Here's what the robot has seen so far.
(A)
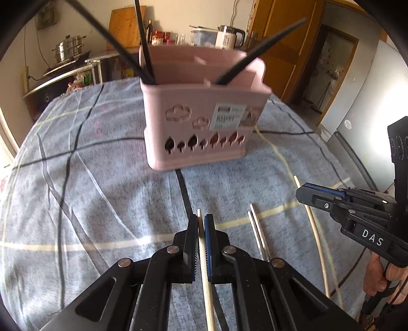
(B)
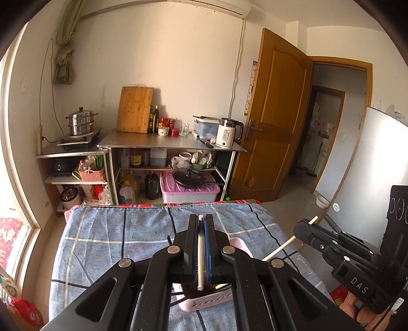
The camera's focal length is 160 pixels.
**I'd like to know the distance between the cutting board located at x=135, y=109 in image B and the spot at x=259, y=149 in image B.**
My estimate is 125.5 centimeters.

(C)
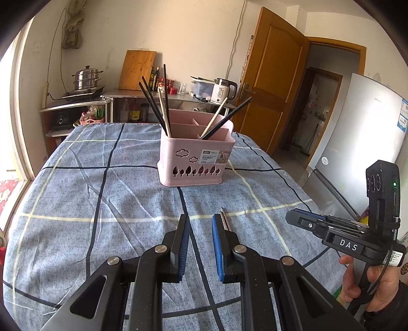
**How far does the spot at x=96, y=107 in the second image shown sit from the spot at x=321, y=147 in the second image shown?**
Best guess: 440.6 centimeters.

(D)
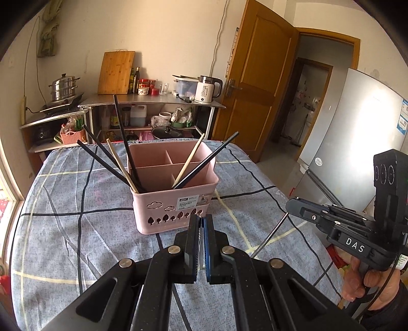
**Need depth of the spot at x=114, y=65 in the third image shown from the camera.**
About 108.5 centimeters.

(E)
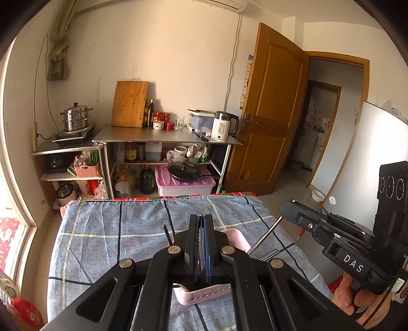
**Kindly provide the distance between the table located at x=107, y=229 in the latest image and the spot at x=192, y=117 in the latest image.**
It's about 127.4 centimeters.

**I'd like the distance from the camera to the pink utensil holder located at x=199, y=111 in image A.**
Looks like 14.8 centimeters.

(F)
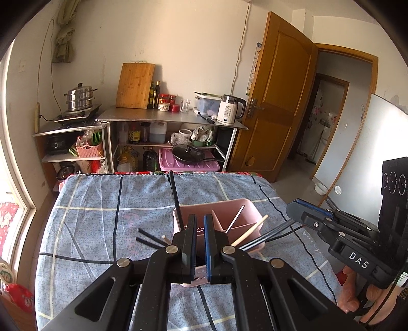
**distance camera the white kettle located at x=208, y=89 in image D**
Its depth is about 110.9 centimeters.

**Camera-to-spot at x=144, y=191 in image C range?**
Around 28.9 centimeters.

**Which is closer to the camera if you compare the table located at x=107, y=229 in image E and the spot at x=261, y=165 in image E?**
The table located at x=107, y=229 in image E sits closer.

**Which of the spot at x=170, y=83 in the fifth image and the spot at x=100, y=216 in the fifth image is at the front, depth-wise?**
It looks like the spot at x=100, y=216 in the fifth image is nearer.

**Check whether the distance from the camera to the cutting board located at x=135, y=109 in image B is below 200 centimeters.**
Yep

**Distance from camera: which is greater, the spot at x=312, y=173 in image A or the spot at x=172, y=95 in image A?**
The spot at x=312, y=173 in image A, by depth.

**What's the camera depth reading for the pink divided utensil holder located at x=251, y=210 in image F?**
The pink divided utensil holder located at x=251, y=210 in image F sits about 28.2 centimeters away.

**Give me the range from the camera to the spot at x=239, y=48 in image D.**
It's 100.5 centimeters away.

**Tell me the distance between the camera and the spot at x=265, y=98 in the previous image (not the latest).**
I'd say 125.4 centimeters.

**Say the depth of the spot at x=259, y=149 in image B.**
The depth is 148.9 centimeters.

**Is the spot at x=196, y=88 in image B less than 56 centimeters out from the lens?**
Nope

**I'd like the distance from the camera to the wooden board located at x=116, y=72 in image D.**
It's 102.6 centimeters away.

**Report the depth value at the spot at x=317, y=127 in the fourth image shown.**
The camera is 206.0 centimeters from the spot at x=317, y=127 in the fourth image shown.

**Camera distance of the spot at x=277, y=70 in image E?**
Roughly 111.3 centimeters.

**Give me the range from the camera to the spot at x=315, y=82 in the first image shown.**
It's 217.9 centimeters away.

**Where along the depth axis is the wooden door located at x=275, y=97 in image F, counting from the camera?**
124.1 centimeters or so.

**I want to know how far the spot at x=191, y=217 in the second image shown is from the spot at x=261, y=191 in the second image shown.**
Straight line: 186.4 centimeters.

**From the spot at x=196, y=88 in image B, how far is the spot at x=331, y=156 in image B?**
My estimate is 242.9 centimeters.

